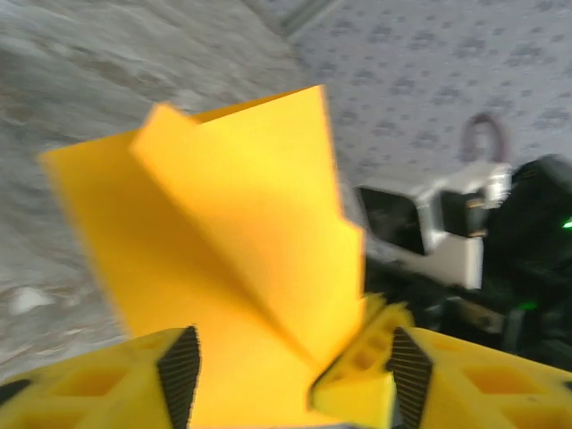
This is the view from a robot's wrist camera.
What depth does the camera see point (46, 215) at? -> approximately 27.4 cm
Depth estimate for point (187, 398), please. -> approximately 8.6 cm
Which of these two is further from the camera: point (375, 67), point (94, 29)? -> point (375, 67)
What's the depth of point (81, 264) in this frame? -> approximately 28.2 cm
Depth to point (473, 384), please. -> approximately 6.2 cm
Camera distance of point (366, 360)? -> approximately 16.4 cm
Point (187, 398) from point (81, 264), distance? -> approximately 24.3 cm
